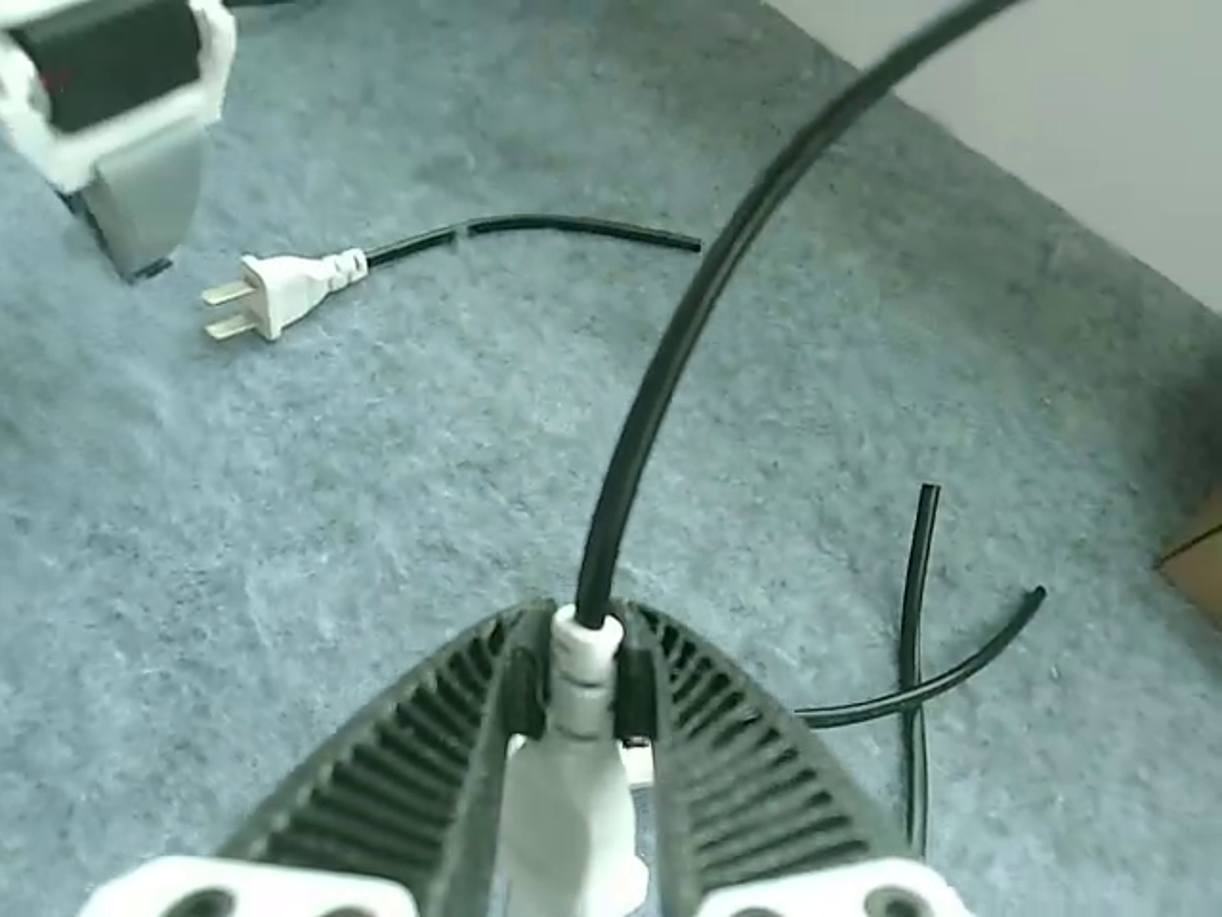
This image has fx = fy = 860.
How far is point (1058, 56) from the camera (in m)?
0.364
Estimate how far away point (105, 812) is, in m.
0.191
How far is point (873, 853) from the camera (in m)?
0.077
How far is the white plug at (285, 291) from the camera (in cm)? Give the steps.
Physical span ≈ 2.0 cm
Opposite edges: (283, 257), (288, 324)
Span in the image = √((288 − 283)² + (324 − 257)²) = 67 px
Depth = focal length × physical span ÷ span in the image = 860 × 2.0 ÷ 67 = 25.7 cm
